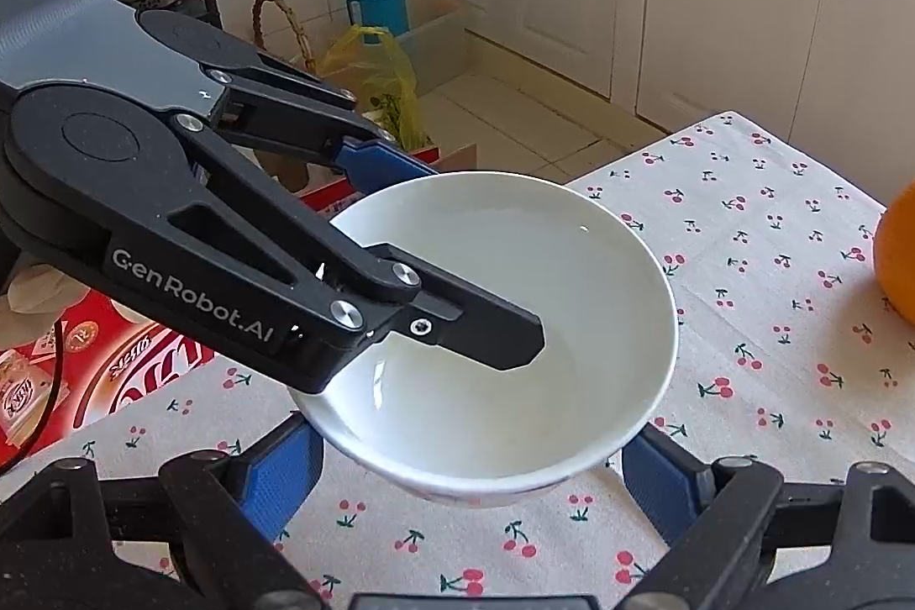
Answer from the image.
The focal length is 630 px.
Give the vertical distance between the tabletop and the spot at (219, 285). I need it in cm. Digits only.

18

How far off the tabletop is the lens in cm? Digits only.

25

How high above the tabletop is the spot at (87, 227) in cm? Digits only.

19

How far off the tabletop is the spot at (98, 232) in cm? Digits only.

19

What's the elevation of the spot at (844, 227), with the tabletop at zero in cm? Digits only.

0

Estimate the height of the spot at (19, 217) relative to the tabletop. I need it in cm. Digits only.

19

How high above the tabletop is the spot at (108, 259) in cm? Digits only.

19

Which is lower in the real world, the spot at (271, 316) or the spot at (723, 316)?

spot at (723, 316)

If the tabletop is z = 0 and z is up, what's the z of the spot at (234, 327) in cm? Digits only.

17

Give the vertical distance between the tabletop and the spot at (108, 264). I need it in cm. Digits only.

19

